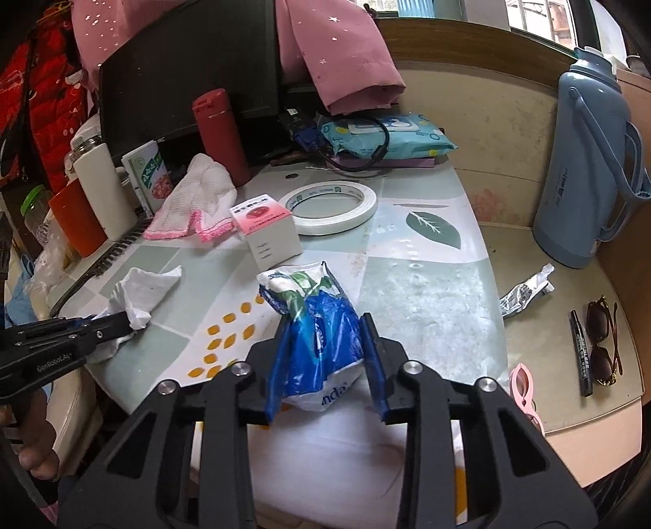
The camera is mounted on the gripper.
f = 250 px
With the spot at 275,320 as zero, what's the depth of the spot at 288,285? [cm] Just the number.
-2.9
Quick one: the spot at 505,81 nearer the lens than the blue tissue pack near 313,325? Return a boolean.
False
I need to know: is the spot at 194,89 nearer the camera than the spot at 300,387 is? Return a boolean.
False
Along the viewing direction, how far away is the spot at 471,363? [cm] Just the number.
10.7
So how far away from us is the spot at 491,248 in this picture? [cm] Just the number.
36.4
